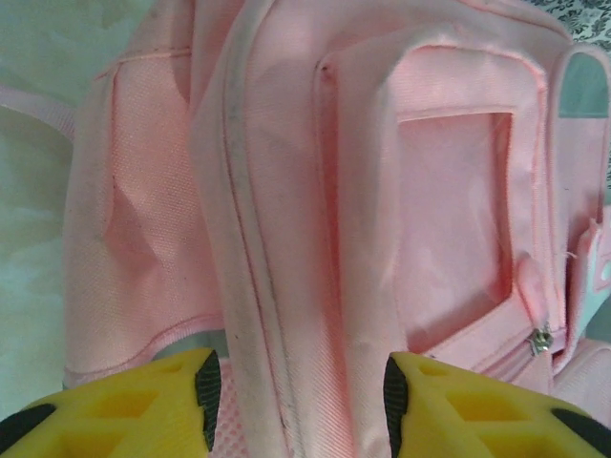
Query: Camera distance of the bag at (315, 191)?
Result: 110 millimetres
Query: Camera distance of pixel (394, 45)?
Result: 105 millimetres
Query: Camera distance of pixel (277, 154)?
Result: 104 millimetres
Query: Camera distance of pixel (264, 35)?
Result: 103 millimetres
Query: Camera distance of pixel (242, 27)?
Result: 98 millimetres
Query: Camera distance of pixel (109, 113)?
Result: 106 millimetres
